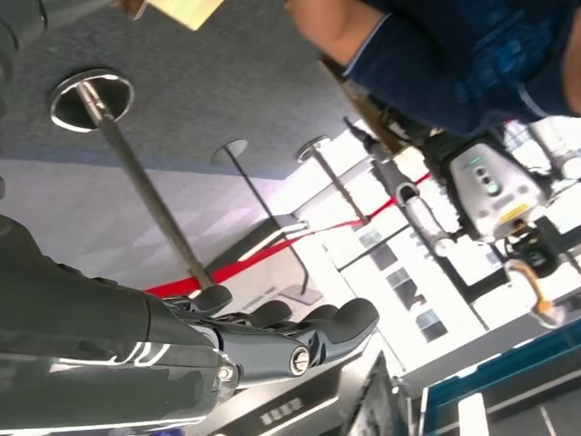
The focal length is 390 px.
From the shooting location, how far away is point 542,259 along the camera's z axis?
165.2 cm

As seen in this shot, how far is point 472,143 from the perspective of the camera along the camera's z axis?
5.389 ft

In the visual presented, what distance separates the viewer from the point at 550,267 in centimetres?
165.4

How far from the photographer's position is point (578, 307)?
1.560 meters

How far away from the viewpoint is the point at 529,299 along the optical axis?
1536mm

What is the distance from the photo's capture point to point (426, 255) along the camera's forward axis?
5511 mm
